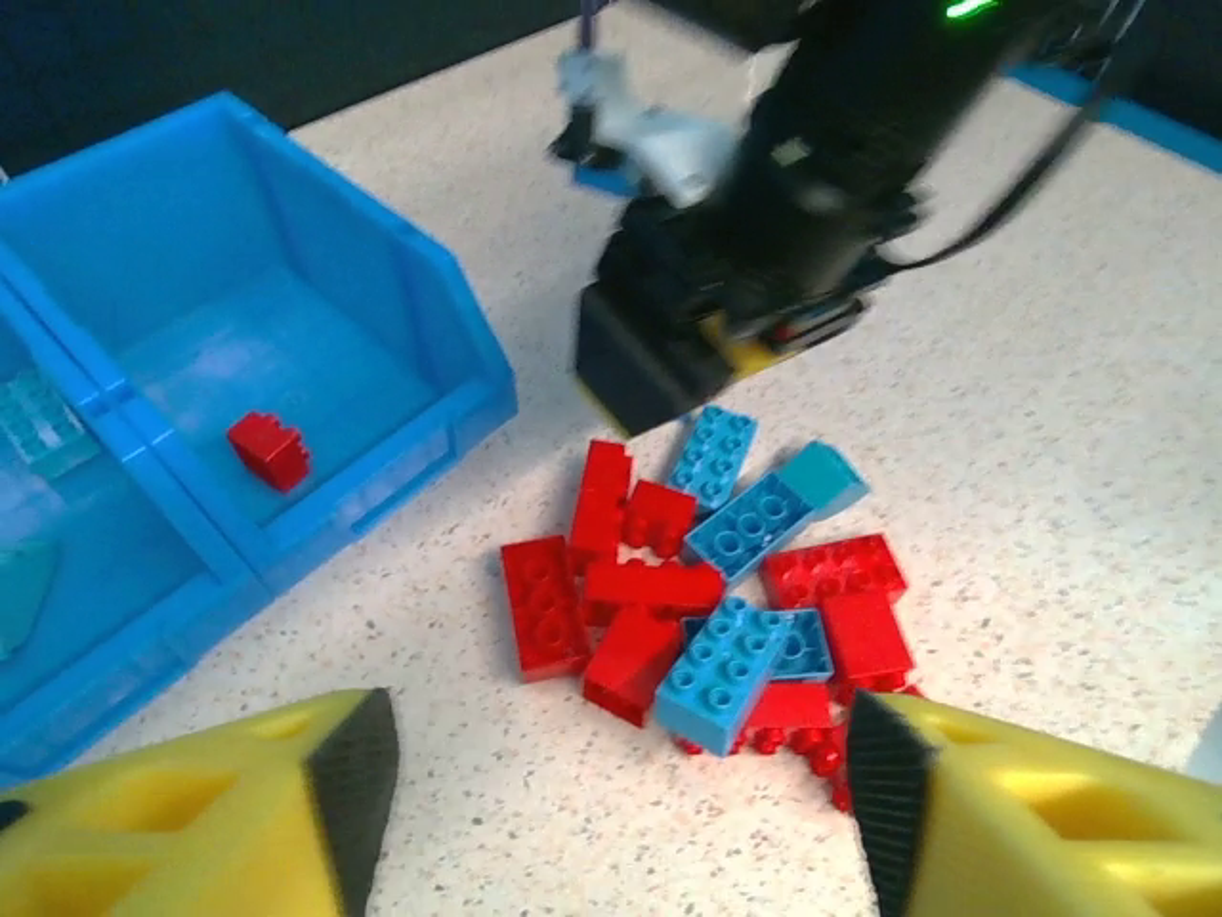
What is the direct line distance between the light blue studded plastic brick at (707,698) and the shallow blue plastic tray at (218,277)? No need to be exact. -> 0.40 meters
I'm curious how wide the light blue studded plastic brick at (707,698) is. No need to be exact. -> 0.03 meters
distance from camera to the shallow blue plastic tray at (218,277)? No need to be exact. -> 0.47 meters
